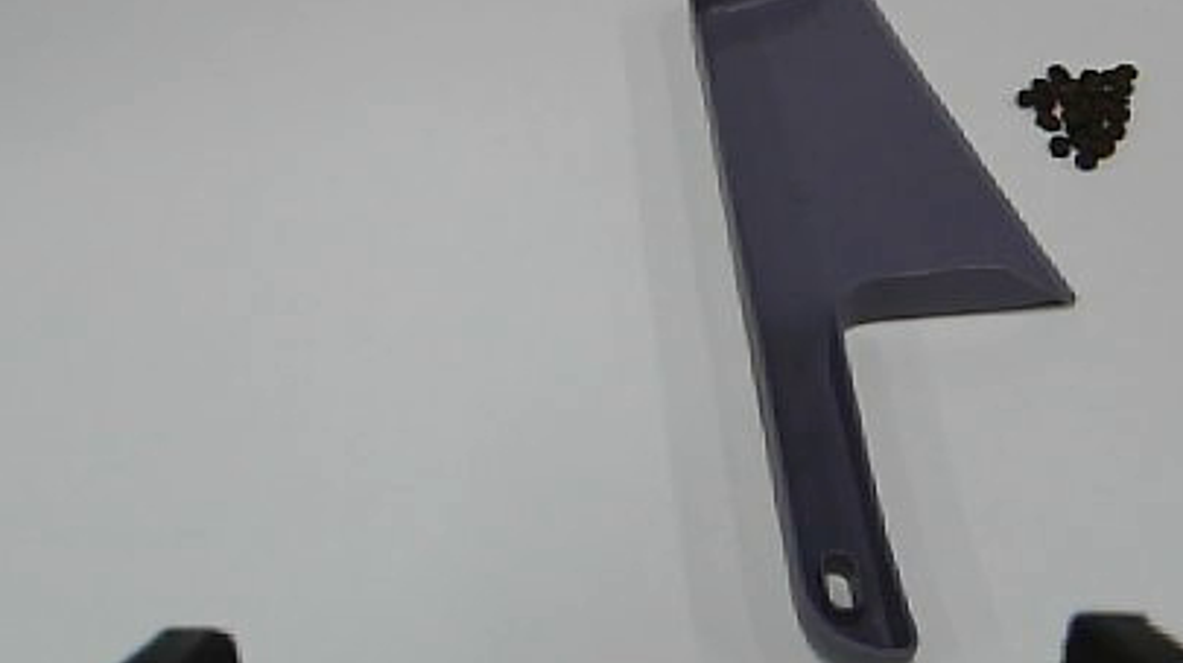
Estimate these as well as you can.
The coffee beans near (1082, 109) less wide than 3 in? yes
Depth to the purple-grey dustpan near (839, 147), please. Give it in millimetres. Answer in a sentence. The range from the camera to the purple-grey dustpan near (839, 147) is 551 mm.
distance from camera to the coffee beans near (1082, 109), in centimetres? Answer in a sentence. Along the camera's viewing axis, the coffee beans near (1082, 109) is 56.6 cm out.
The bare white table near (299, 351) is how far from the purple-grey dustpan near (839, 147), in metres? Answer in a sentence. The direct distance between the purple-grey dustpan near (839, 147) and the bare white table near (299, 351) works out to 0.216 m.
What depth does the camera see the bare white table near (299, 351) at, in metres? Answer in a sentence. The bare white table near (299, 351) sits 0.491 m from the camera.
